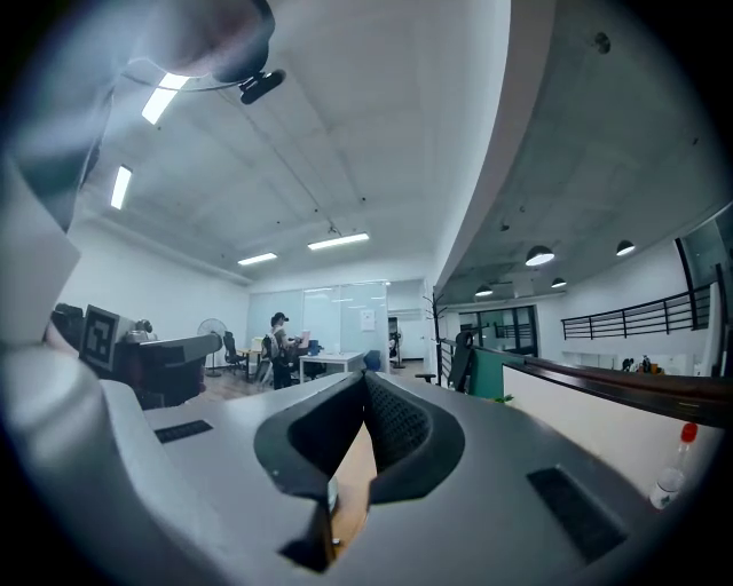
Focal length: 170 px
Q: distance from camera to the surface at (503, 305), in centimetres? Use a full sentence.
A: The distance from the camera to the surface at (503, 305) is 576 cm.
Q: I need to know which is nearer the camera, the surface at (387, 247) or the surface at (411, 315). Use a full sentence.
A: Of the surface at (387, 247) and the surface at (411, 315), the lower depth value goes to the surface at (387, 247).
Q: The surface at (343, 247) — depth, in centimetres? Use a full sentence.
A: The depth of the surface at (343, 247) is 475 cm.
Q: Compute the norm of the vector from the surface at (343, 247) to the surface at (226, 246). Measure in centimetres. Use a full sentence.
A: A straight line from the surface at (343, 247) to the surface at (226, 246) would be 394 cm long.
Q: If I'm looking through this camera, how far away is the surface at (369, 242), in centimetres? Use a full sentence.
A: From the viewpoint of this photo, the surface at (369, 242) is 457 cm away.
